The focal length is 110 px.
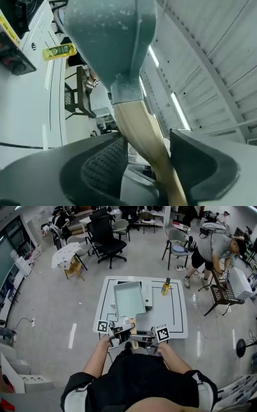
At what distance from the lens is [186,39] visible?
79.15 inches

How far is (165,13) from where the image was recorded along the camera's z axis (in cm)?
235.9

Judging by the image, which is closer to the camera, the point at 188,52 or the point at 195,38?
the point at 195,38

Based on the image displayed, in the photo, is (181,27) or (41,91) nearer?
(41,91)

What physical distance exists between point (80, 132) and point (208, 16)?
3.857 metres

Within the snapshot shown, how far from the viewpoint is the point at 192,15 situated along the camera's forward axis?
5.792 feet

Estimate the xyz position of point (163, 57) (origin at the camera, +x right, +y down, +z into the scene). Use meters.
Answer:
(1.179, -1.519, 3.513)

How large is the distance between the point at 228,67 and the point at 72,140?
335.9 cm

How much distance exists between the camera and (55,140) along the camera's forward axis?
0.455 metres

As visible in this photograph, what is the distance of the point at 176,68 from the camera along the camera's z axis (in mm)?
3054

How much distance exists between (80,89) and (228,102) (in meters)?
2.345

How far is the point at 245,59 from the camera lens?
1.104 m

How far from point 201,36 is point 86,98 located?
243.6 cm

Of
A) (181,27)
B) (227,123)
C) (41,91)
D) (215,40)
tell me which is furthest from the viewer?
(181,27)

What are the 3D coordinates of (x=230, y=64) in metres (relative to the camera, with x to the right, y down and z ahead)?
(1.710, -0.573, 1.390)

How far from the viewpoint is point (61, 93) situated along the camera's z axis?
59.0 cm

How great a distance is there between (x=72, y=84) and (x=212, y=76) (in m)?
2.994

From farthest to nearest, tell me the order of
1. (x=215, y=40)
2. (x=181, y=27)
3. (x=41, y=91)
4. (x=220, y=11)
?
(x=181, y=27) > (x=215, y=40) > (x=220, y=11) > (x=41, y=91)

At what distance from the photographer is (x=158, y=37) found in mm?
3383

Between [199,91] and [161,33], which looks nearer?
[199,91]

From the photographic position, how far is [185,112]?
3.233 meters

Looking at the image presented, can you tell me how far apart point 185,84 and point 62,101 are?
2968 millimetres

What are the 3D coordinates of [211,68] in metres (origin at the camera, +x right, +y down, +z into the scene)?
(1.565, -0.594, 1.767)
